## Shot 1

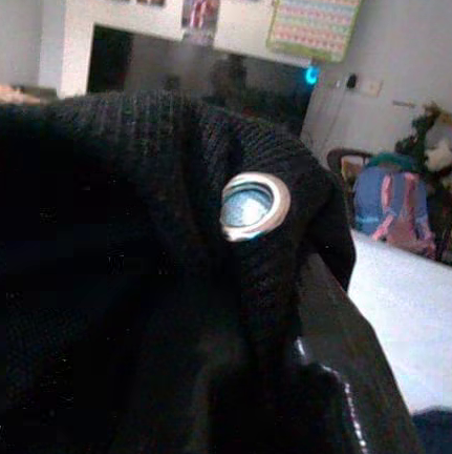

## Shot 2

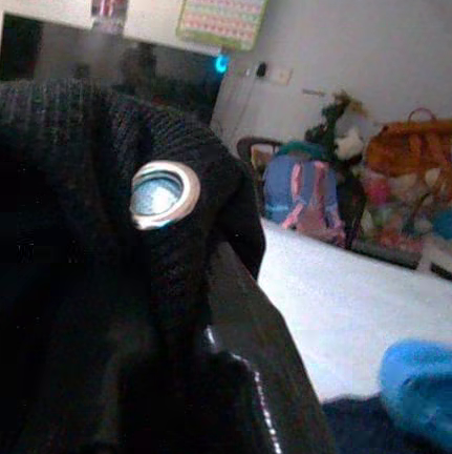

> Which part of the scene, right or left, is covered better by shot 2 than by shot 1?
right
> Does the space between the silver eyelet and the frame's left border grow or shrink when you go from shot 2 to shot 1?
grow
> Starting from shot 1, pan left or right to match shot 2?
right
